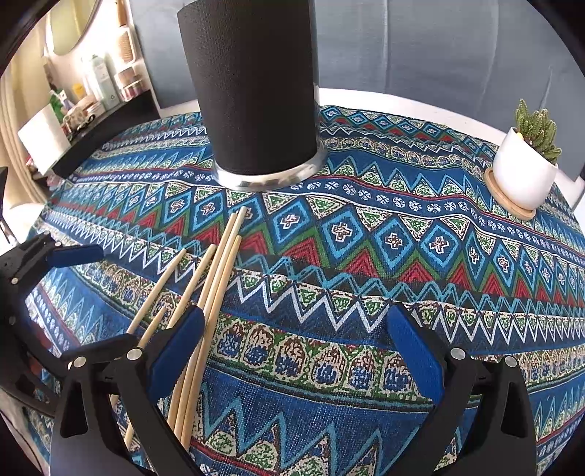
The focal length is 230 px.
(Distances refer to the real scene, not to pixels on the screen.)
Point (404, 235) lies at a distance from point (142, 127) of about 20.7 in.
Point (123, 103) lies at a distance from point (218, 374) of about 26.7 in.
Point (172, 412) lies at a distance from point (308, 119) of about 8.5 in.
